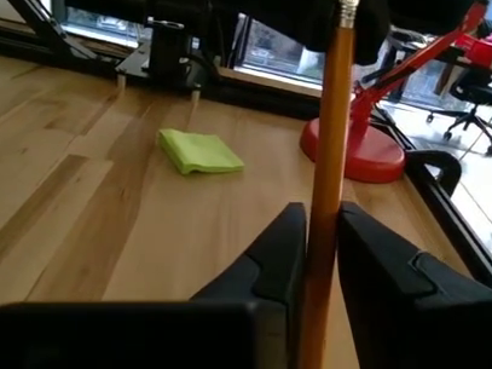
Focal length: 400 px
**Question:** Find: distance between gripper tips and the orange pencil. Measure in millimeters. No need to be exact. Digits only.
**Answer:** 34

